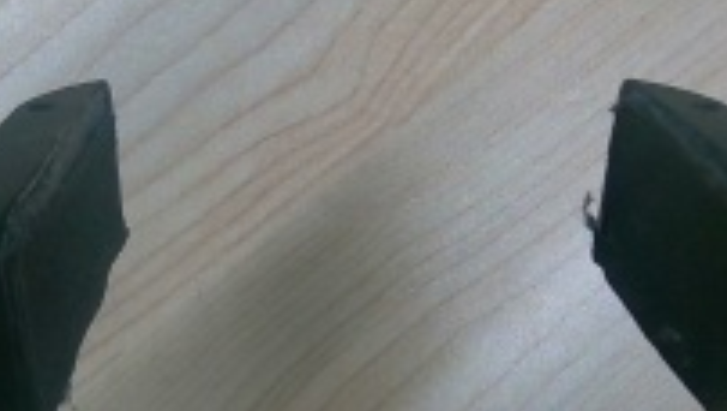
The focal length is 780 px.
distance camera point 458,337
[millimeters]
Roughly 151 millimeters.
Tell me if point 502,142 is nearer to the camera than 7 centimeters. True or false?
False.
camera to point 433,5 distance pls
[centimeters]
Roughly 15.7 centimeters.
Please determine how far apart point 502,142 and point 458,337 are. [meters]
Roughly 0.039 meters.
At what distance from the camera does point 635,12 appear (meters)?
Roughly 0.163 meters.
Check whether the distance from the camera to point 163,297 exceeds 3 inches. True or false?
True.
